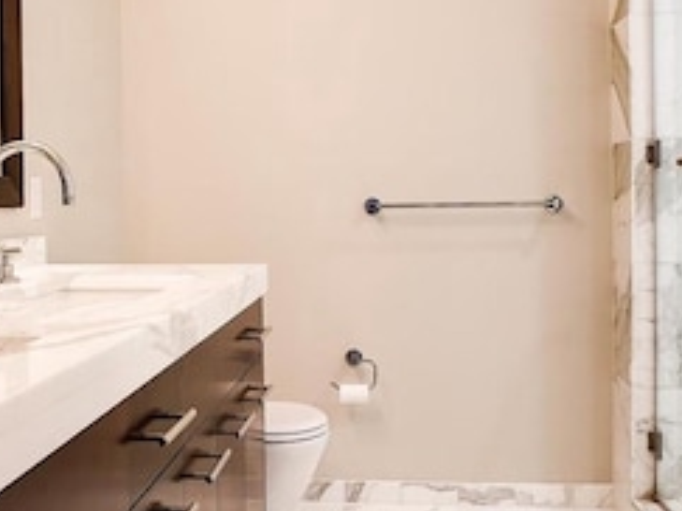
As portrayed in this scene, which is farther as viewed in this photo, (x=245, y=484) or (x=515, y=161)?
(x=515, y=161)

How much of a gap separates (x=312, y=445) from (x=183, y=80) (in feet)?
3.98

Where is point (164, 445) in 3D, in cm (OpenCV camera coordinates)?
(-23, 24, 110)

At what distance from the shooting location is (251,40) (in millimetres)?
2620

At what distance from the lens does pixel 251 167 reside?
2.65m

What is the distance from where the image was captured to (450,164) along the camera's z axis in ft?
8.59

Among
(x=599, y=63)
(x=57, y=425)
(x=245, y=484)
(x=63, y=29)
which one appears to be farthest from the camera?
(x=599, y=63)

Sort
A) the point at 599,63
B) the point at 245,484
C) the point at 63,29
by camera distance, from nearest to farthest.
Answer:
1. the point at 245,484
2. the point at 63,29
3. the point at 599,63

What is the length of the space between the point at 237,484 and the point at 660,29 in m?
1.68

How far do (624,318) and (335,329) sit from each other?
0.84m

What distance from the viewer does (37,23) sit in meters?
1.98

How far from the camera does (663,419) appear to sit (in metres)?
2.45

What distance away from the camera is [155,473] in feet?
3.60

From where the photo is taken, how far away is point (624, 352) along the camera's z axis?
2.52 m

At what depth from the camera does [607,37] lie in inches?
101

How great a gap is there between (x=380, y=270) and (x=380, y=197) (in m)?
0.22

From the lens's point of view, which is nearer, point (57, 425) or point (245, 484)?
point (57, 425)

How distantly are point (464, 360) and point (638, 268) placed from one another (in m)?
0.58

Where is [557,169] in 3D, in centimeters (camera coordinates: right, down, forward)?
(64, -26, 261)

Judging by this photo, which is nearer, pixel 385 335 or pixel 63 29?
pixel 63 29

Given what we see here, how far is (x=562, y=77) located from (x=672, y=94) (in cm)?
34

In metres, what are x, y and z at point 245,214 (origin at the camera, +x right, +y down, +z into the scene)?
(-0.31, -0.13, 2.66)

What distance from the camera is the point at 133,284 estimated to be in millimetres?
1629
